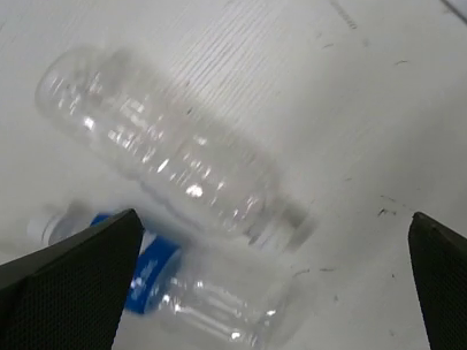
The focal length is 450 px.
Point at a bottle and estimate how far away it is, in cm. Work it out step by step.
Position in the image: (106, 98)
Edges: (57, 61), (293, 235)
Span in pixels = √((293 − 57)² + (235 − 61)²) = 293 px
Physical span ≈ 24.1 cm
Depth = focal length × physical span / span in pixels = 450 × 24.1 / 293 = 37.0 cm
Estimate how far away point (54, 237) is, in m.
0.352
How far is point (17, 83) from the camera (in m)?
0.374
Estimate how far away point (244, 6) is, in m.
0.346
